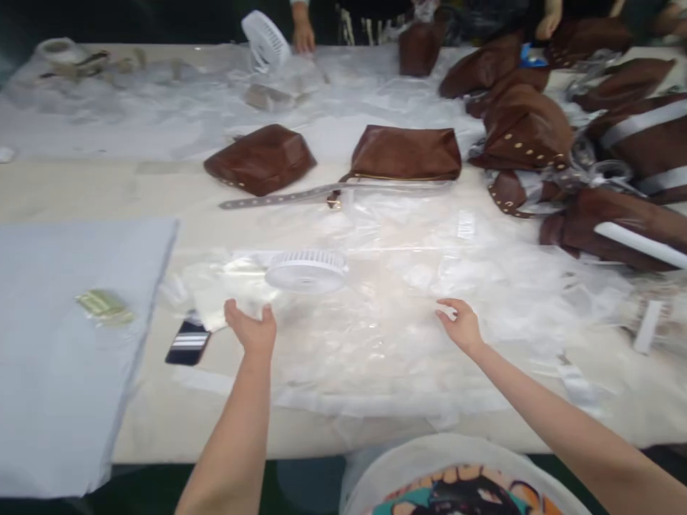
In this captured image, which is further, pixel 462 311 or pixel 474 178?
pixel 474 178

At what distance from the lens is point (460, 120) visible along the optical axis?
2.612ft

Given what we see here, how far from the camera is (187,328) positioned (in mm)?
622

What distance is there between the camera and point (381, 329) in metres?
0.550

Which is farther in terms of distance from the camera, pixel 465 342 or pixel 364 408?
pixel 364 408

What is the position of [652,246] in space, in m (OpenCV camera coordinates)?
(0.631, -0.030, 0.368)

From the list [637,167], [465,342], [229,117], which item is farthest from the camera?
[229,117]

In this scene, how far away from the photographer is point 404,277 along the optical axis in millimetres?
605

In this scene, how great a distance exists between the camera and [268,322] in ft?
1.563

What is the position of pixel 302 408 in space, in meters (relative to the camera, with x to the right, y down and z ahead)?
(-0.082, 0.428, 0.496)

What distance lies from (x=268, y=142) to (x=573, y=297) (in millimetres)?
968

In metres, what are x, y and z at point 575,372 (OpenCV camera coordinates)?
(0.536, 0.356, 0.442)

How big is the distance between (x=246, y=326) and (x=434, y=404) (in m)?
0.446

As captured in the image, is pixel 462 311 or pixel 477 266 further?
pixel 477 266

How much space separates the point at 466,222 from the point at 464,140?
0.422 meters

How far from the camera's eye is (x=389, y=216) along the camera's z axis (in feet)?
2.208

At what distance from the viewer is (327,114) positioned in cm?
87.2

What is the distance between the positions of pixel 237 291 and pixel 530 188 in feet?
2.955

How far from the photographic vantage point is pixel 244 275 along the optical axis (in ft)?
2.095

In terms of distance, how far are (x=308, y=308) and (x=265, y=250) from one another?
0.244 meters

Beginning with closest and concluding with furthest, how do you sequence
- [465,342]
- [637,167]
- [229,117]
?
[465,342] < [637,167] < [229,117]

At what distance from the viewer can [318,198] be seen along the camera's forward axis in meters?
0.701

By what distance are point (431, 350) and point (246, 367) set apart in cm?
38.7
